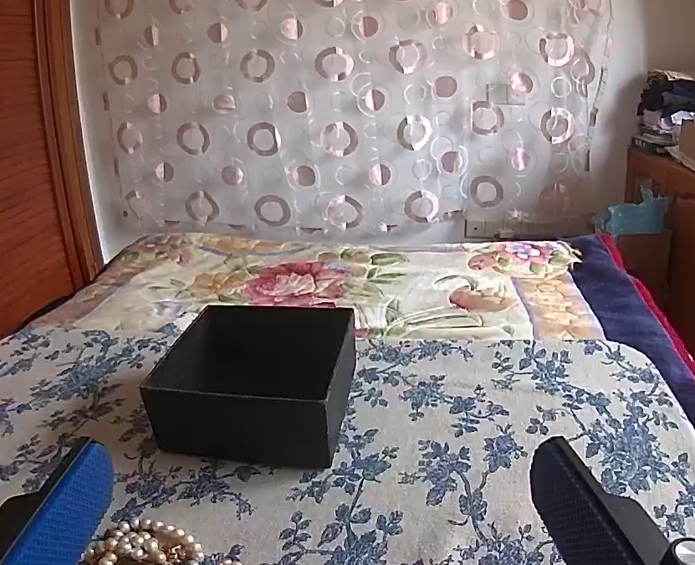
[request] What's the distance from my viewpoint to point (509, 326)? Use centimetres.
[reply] 107.4 centimetres.
